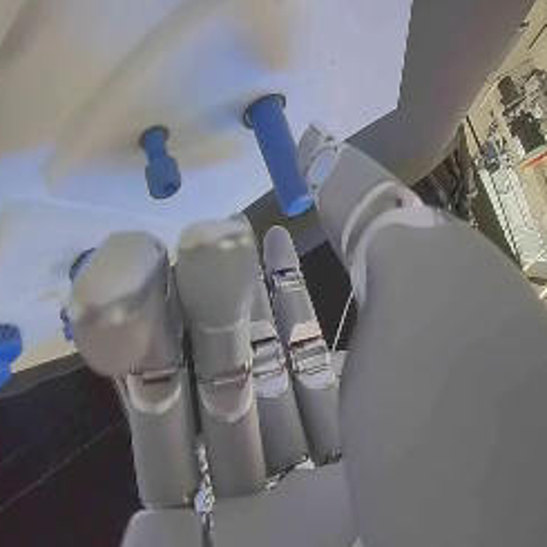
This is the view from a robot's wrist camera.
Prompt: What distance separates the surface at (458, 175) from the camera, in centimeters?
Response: I'd say 56 centimeters.

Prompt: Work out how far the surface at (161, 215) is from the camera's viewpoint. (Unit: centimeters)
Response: Roughly 18 centimeters.

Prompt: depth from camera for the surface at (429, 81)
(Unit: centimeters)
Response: About 19 centimeters from the camera.

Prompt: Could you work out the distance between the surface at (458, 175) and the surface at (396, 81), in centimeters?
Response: Around 51 centimeters, point to point.

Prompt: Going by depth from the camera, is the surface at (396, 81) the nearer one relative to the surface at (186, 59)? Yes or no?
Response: no

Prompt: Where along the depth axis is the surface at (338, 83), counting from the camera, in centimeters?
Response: 15 centimeters or so.

